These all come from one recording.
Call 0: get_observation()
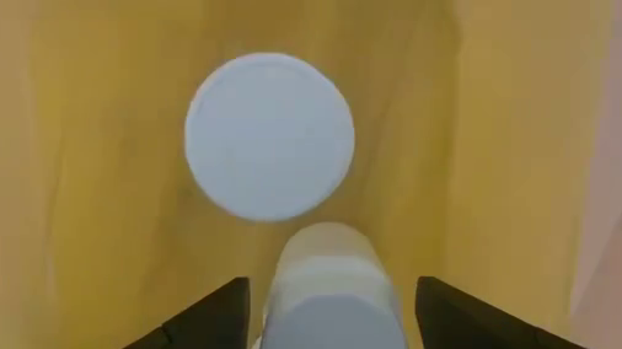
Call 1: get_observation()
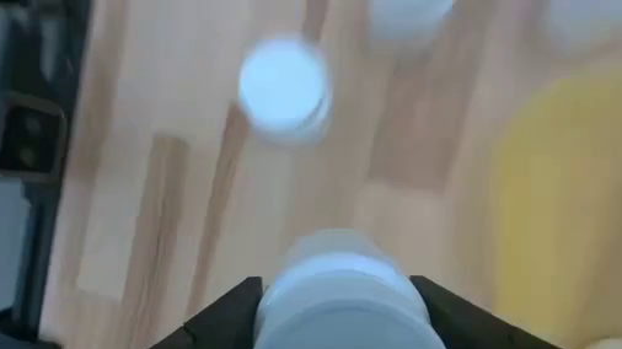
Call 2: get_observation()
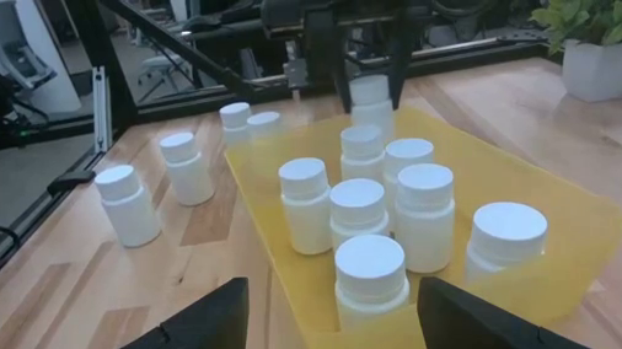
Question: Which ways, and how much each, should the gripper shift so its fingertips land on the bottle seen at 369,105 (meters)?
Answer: 0.053 m right, 0.030 m up and 0.274 m forward

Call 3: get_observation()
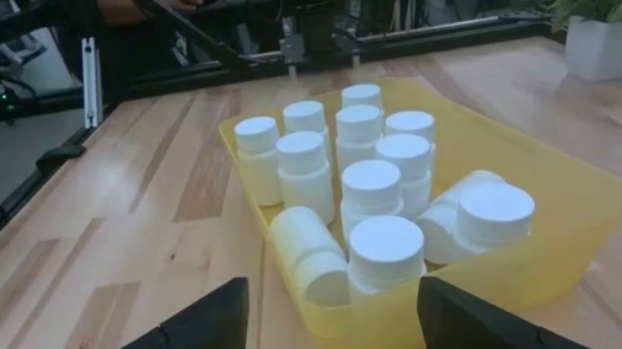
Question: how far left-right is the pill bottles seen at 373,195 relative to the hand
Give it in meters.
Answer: 0.035 m right

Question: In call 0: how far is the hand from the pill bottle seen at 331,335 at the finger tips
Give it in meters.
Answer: 0.019 m

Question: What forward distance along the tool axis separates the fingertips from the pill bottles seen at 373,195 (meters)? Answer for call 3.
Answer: 0.137 m

